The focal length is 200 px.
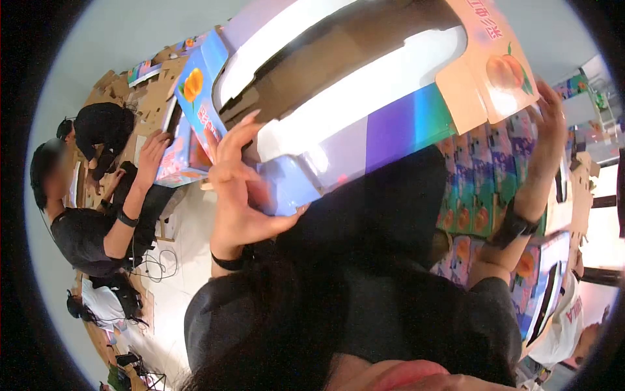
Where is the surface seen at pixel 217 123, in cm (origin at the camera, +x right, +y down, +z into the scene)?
(-13.2, -8.3, 20.0)

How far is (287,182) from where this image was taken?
0.663ft

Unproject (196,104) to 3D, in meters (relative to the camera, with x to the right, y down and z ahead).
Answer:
(-0.169, -0.113, 0.195)

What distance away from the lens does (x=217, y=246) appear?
22.5 cm

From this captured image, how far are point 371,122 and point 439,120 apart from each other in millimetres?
62

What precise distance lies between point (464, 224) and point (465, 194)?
0.350 ft

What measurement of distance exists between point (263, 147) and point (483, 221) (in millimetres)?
627

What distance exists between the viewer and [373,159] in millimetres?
181

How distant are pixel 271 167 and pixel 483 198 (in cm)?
61.3

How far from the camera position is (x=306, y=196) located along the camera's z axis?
20.4 centimetres

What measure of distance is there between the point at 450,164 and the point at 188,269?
140.1 cm

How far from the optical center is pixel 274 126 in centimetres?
18.0

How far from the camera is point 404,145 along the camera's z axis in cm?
16.8

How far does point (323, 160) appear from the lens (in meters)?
0.19

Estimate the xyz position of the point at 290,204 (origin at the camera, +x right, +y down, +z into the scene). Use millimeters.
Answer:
(-42, 12, 216)

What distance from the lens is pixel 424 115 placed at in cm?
14.9

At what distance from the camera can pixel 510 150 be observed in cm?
35.7
